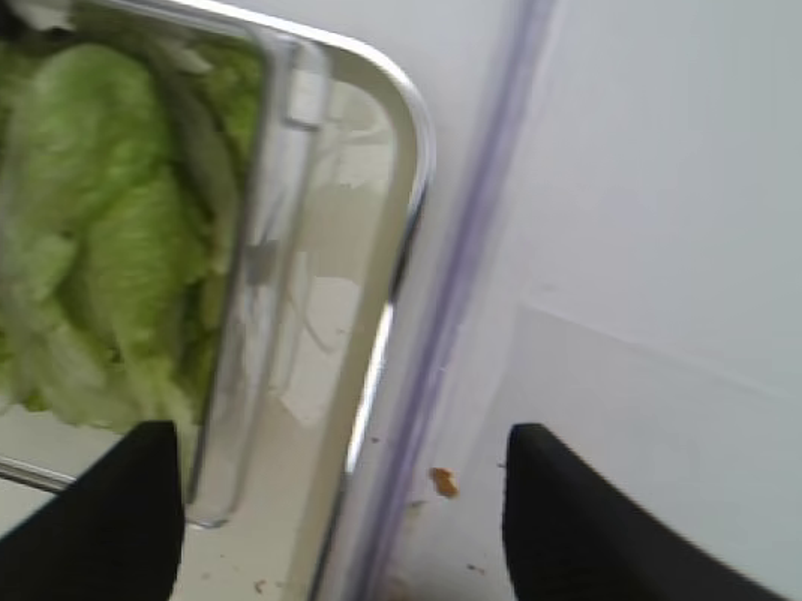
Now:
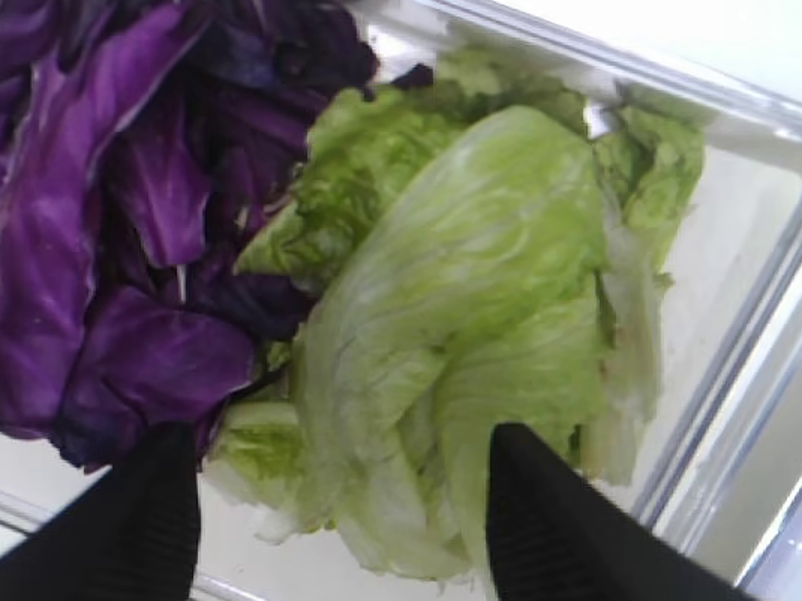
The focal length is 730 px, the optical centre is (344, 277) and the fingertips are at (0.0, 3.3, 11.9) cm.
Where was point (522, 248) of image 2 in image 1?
[94, 145]
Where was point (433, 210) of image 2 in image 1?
[29, 125]
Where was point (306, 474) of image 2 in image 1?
[13, 356]
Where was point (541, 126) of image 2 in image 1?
[102, 56]
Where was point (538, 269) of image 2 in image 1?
[115, 161]
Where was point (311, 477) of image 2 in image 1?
[15, 357]
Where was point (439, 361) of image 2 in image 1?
[70, 243]
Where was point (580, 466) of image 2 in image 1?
[201, 319]
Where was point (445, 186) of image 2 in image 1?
[34, 106]
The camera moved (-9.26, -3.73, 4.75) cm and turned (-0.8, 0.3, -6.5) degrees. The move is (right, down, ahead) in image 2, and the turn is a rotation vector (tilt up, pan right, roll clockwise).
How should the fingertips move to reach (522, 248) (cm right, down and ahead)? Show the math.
In image 1: (94, 145)
Lens distortion: small
Without the rotation = (94, 145) rotated by (0.8, -0.3, 6.5) degrees = (106, 106)
Disparity in x = 106 - 522 = -416 px
Pixels from centre = 106 - 344 = -238 px
Depth = (focal length * move right - pixels from centre * move ahead) / disparity = (730 * (-9.26) - (-238) * 4.75) / (-416) = (-6759.8 - (-1130.5)) / (-416) = -5629.3 / (-416) = 13.5 cm
Right of the camera = (x - centre x) * depth / focal length = (522 - 344) * 13.5 / 730 = 3.3 cm
Down from the camera = (y - centre y) * depth / focal length = (248 - 277) * 13.5 / 730 = -0.5 cm
From the fingertips = (right, down, depth) - fingertips = (3.3, -0.5, 13.5) - (0.0, 3.3, 11.9) = (3.3, -3.8, 1.6) cm
Between the fingers? no
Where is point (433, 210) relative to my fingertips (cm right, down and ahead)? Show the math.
In image 1: (29, 125)
Lens distortion: small
Without the rotation = (29, 125) rotated by (0.8, -0.3, 6.5) degrees = (43, 79)
Disparity in x = 43 - 433 = -390 px
Pixels from centre = 43 - 344 = -301 px
Depth = (focal length * move right - pixels from centre * move ahead) / disparity = (730 * (-9.26) - (-301) * 4.75) / (-390) = (-6759.8 - (-1429.75)) / (-390) = -5330.05 / (-390) = 13.7 cm
Right of the camera = (x - centre x) * depth / focal length = (433 - 344) * 13.7 / 730 = 1.7 cm
Down from the camera = (y - centre y) * depth / focal length = (210 - 277) * 13.7 / 730 = -1.3 cm
From the fingertips = (right, down, depth) - fingertips = (1.7, -1.3, 13.7) - (0.0, 3.3, 11.9) = (1.7, -4.6, 1.8) cm
Between the fingers? no
